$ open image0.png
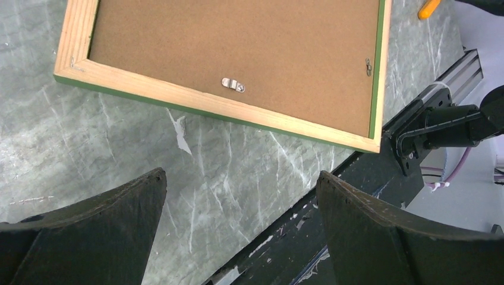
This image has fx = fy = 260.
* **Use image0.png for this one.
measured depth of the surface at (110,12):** 17.6 centimeters.
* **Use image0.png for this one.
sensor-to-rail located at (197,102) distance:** 20.0 centimeters.
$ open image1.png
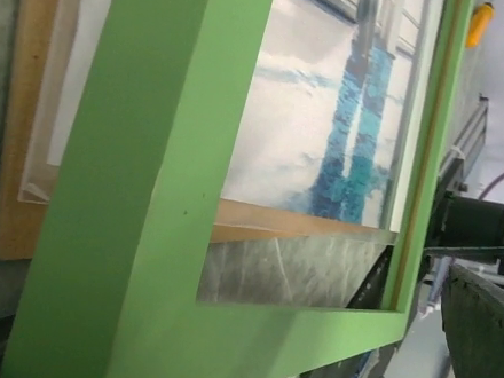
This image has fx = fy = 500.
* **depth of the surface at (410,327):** 47.8 centimeters.
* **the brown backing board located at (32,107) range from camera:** 11.7 centimeters.
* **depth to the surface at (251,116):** 18.7 centimeters.
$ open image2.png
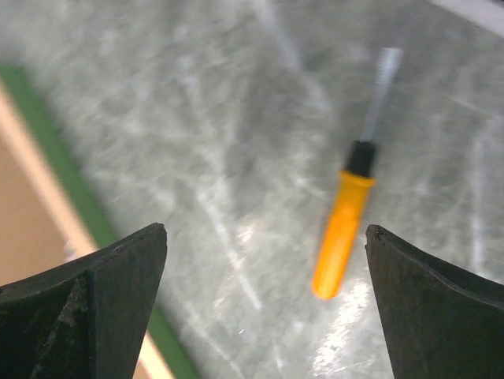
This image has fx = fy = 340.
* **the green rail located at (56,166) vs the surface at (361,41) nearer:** The surface at (361,41).
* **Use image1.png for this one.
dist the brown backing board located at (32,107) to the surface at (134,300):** 6.0 centimeters.
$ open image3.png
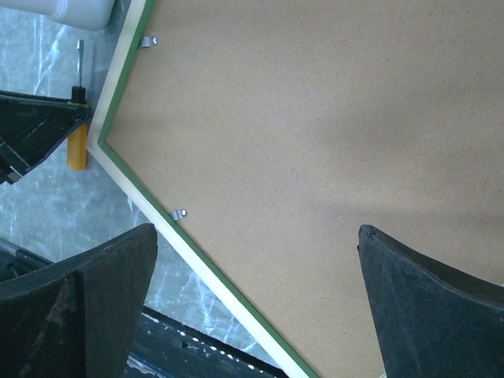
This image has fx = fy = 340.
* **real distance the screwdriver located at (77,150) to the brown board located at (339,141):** 27.4 centimeters.
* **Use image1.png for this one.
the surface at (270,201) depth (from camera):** 20.7 centimeters.
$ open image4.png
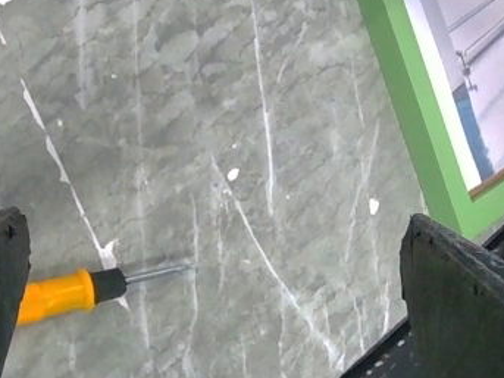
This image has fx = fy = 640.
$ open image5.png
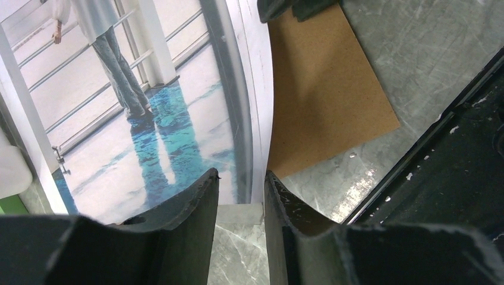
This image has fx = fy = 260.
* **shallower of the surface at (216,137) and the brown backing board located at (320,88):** The brown backing board located at (320,88).
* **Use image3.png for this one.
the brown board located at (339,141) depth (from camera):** 21.1 centimeters.
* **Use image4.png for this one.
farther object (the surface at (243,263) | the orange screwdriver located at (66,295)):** The surface at (243,263).
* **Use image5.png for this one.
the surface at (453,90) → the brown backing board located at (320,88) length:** 7.8 centimeters.
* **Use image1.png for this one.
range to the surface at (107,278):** 8.0 centimeters.
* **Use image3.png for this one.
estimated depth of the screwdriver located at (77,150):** 35.5 centimeters.
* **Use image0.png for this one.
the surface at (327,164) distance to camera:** 30.3 centimeters.
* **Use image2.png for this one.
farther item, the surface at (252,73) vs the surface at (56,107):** The surface at (56,107).
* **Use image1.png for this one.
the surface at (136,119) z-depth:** 8.5 centimeters.
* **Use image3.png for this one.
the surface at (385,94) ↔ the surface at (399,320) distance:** 13.8 centimeters.
